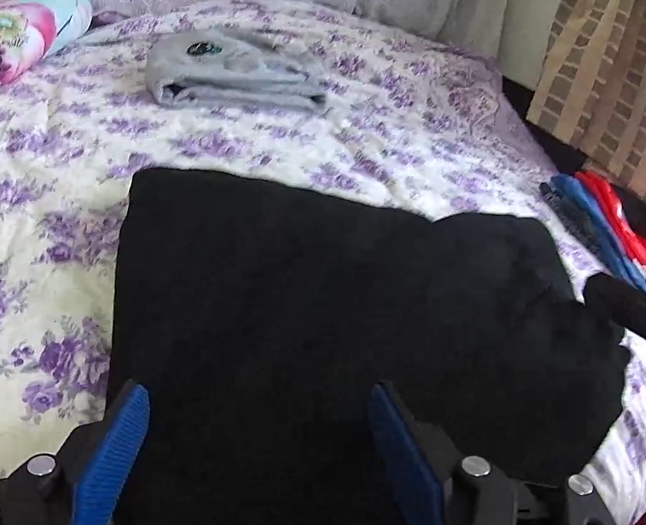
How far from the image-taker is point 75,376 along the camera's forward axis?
125 mm

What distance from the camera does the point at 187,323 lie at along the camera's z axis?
0.139 meters

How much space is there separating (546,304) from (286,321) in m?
0.155

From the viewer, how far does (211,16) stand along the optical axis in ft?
2.107

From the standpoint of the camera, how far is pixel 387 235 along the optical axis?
0.197 m

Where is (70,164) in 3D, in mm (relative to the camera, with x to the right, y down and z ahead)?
(-190, -80, 248)

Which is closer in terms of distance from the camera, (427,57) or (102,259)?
(102,259)

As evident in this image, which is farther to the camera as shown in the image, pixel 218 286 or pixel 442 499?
pixel 218 286

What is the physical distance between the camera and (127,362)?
4.89 inches

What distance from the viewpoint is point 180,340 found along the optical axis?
0.133 meters

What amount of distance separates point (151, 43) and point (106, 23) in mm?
188

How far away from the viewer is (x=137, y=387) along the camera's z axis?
0.329ft

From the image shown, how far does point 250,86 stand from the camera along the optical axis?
1.479 ft

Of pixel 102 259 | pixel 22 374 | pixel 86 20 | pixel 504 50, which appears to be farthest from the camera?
pixel 504 50

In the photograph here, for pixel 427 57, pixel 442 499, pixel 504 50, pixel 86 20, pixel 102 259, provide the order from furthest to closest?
pixel 504 50 > pixel 427 57 > pixel 86 20 > pixel 102 259 > pixel 442 499

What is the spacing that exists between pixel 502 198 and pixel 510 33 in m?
0.775

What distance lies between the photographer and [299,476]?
0.107 metres

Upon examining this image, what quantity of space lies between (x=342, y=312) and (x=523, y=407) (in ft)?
0.302

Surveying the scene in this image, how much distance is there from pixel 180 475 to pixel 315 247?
0.373 feet

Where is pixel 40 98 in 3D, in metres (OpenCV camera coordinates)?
(-0.313, -0.200, 0.333)

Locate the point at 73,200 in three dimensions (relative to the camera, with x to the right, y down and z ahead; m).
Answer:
(-0.160, -0.044, 0.215)

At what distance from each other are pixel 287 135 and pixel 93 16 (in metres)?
0.652

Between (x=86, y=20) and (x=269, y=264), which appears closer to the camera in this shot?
(x=269, y=264)
